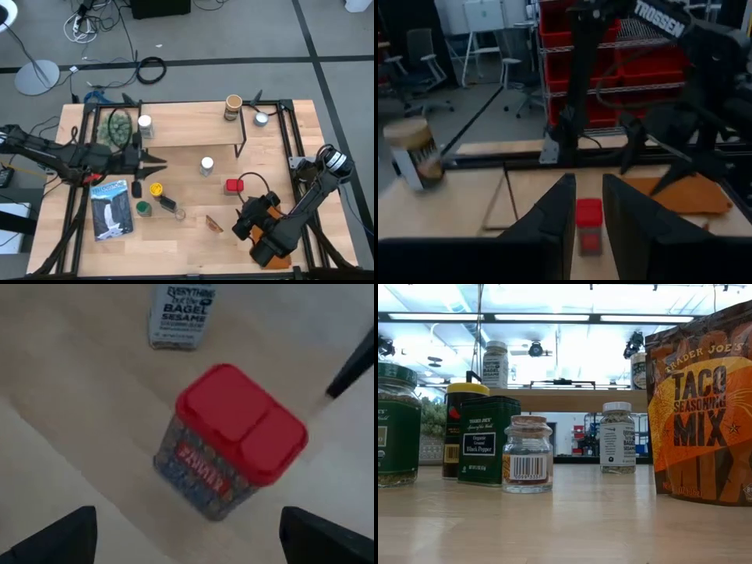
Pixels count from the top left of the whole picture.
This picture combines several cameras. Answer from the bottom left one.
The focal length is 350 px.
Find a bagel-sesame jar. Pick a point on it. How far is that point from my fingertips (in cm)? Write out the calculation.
Where the fingertips would meet: pixel (191, 517), depth ≈ 10.9 cm
Bagel-sesame jar: pixel (179, 304), depth ≈ 25.8 cm
Forward = object depth - fingertip depth = 25.8 - 10.9 = 14.9 cm
Right of the fingertips ≈ 0.6 cm
Down from the fingertips ≈ -13.2 cm
Total distance = √(forward² + right² + down²) = √(14.9² + 0.6² + (-13.2)²) = 19.9 cm
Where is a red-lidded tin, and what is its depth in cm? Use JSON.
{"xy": [232, 440], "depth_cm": 17.5}
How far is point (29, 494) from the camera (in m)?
0.228
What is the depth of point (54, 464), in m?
0.239
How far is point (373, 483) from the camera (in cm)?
28.0
